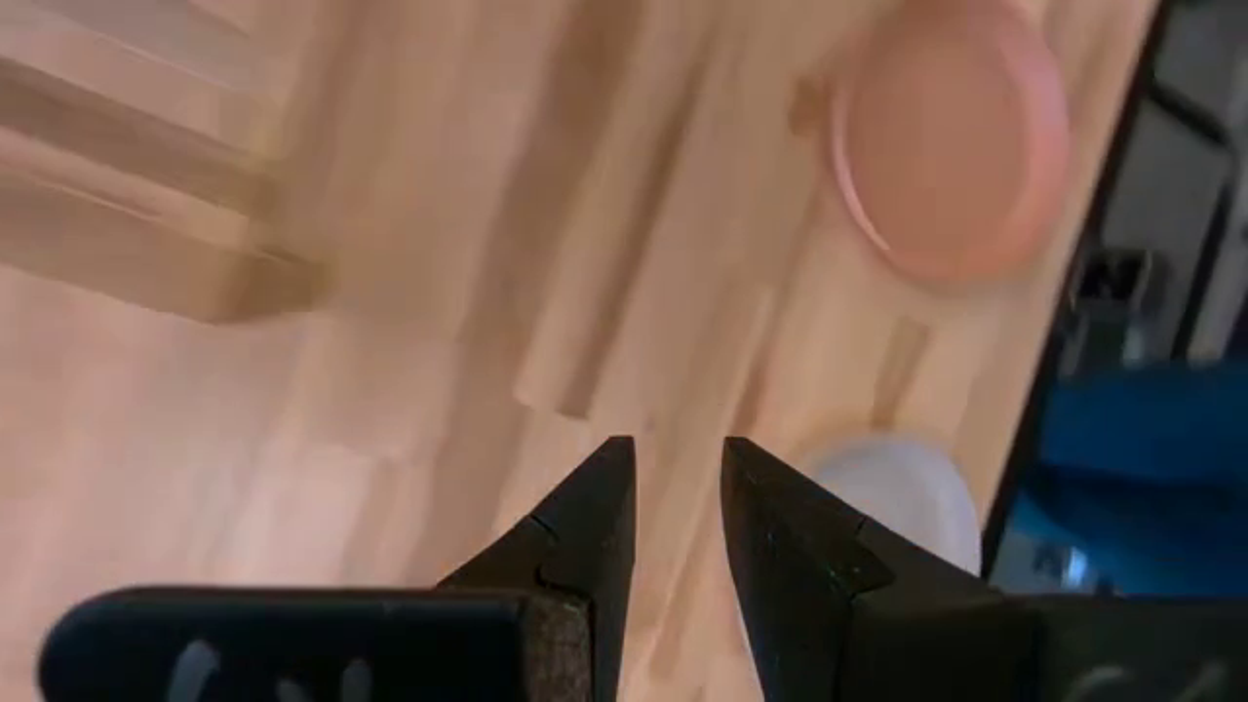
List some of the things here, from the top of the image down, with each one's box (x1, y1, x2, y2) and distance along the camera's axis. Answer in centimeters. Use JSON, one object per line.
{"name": "pink plate", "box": [829, 0, 1069, 283], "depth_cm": 42.6}
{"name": "white plate", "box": [805, 435, 981, 575], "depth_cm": 43.8}

